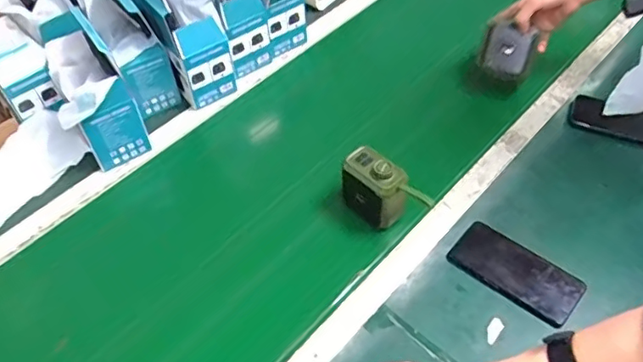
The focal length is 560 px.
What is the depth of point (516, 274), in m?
0.718
